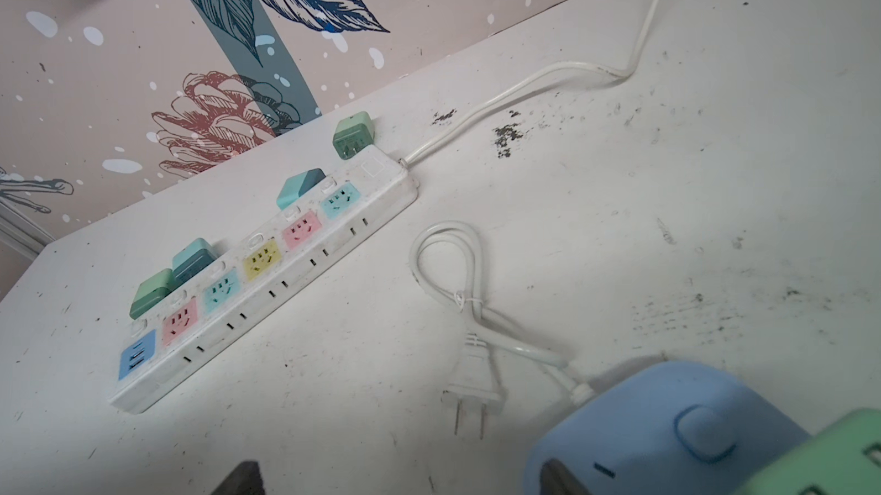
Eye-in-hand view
**Measuring in pixels up from the bottom edge of the photo, is the blue block at pixel [296, 186] at a greater height than the power strip?**
yes

**Viewed upside down, would the blue block at pixel [296, 186] look lower in the photo than the power strip?**
yes

**Camera's-eye view: which sideways move, right or left, would risk hitting the blue block at pixel [296, 186]?**
left

